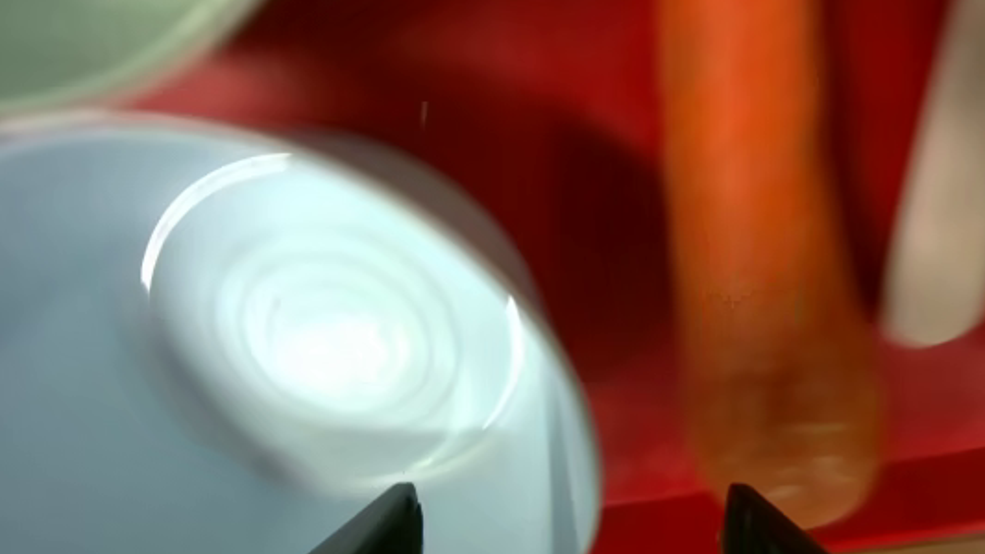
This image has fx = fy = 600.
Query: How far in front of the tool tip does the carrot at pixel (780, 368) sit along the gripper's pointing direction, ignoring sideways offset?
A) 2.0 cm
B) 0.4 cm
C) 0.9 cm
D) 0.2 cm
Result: A
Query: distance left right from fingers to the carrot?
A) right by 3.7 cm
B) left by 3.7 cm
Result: A
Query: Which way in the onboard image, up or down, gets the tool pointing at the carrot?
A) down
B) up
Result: B
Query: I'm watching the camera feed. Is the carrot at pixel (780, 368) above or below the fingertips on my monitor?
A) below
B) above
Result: B
